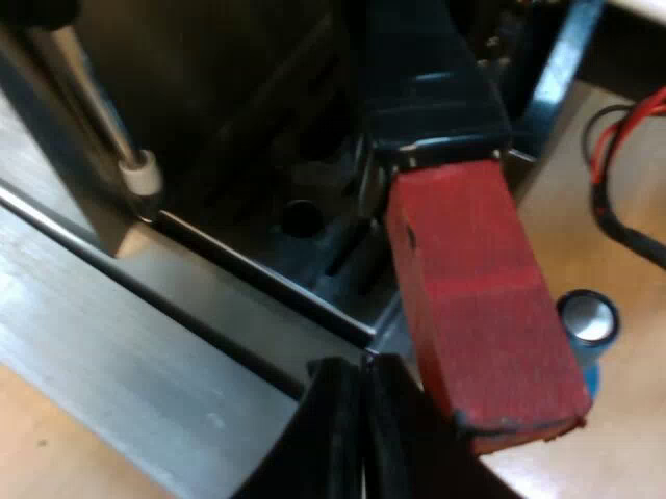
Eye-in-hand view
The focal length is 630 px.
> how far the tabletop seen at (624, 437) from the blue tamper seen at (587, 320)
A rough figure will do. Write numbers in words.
Eighty-two millimetres
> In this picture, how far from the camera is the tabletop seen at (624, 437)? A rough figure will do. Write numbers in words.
Two hundred eighty-four millimetres
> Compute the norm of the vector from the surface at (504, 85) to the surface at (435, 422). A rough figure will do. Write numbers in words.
One hundred thirteen millimetres
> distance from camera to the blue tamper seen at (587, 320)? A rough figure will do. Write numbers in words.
Two hundred thirty-six millimetres
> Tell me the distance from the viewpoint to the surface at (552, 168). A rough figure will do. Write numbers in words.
Three hundred fifty-one millimetres
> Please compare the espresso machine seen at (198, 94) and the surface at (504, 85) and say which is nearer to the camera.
The surface at (504, 85)
